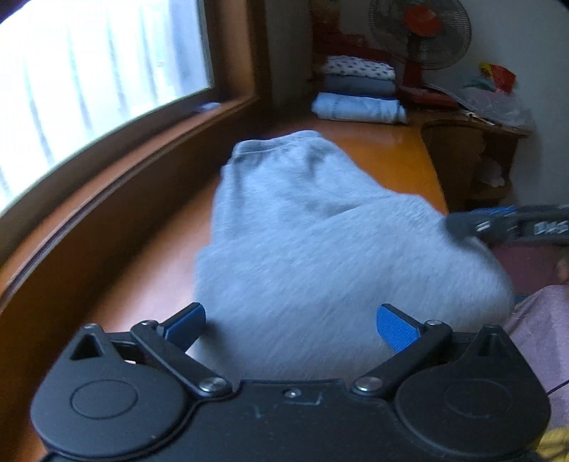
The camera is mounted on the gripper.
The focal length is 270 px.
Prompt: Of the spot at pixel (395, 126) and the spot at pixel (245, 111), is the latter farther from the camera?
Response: Nope.

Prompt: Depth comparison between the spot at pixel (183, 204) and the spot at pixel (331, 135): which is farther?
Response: spot at pixel (331, 135)

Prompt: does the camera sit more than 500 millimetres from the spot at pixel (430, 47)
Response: Yep.

